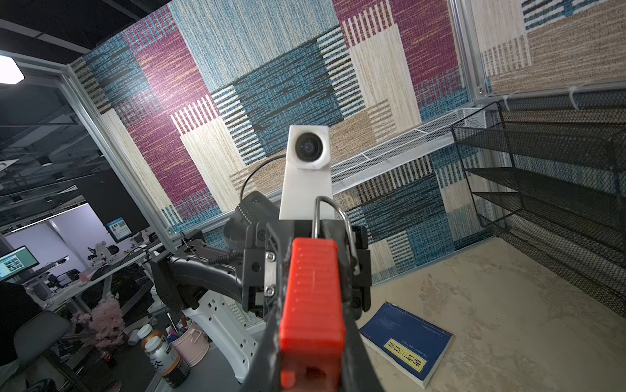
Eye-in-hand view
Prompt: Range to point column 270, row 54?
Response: 59.9 cm

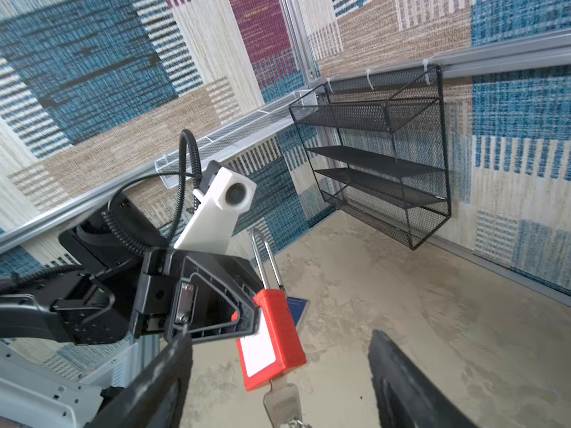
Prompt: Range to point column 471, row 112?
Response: 42.5 cm

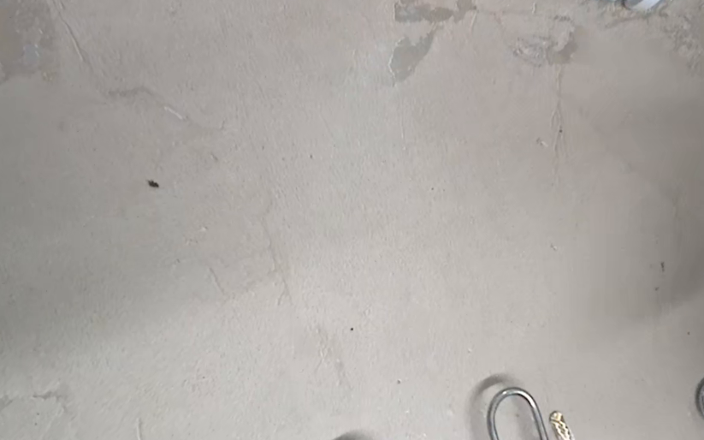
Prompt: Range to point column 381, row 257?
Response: 27.2 cm

